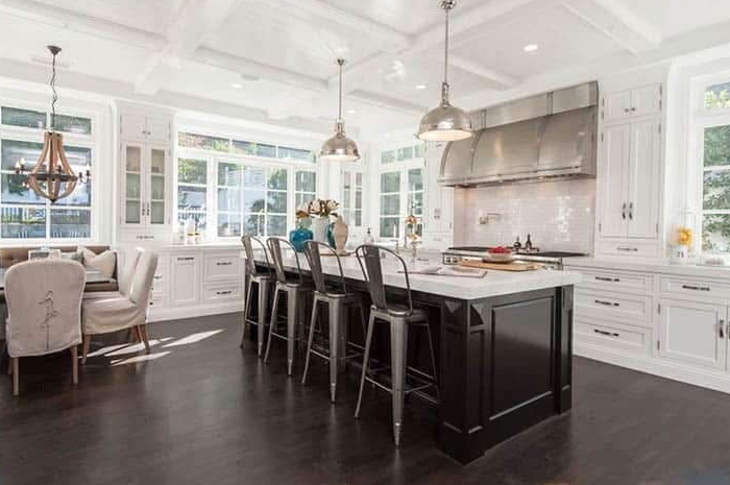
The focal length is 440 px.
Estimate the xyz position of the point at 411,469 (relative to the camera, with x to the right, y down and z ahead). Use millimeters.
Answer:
(229, 1149, 2277)

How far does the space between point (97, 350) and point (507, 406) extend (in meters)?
3.65

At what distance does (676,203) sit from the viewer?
4.32 metres

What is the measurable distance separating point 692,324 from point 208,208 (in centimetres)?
589

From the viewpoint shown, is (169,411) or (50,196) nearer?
(169,411)

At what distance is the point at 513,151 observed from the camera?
17.2 feet

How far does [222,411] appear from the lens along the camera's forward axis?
287 centimetres

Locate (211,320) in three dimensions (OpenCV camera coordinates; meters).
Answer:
(-1.96, 0.99, 5.52)

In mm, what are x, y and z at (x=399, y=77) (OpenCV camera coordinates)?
(387, -1882, 5046)

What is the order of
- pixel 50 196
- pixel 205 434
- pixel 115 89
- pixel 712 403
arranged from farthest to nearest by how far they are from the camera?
pixel 115 89
pixel 50 196
pixel 712 403
pixel 205 434

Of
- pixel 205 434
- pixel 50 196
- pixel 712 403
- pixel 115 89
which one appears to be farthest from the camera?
pixel 115 89

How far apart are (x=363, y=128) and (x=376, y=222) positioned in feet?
5.66

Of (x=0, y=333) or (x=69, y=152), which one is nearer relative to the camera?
(x=0, y=333)

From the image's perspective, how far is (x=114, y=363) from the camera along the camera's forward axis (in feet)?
12.2

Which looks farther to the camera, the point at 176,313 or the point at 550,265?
the point at 176,313

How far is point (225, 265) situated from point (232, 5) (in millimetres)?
3748

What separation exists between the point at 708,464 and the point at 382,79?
4379mm

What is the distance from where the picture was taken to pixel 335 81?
16.6ft

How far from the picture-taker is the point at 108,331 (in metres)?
3.70

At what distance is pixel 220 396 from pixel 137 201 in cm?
345

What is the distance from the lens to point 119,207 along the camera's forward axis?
5.33 metres

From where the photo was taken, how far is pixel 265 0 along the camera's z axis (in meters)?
3.08

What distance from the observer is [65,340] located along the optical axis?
10.6ft
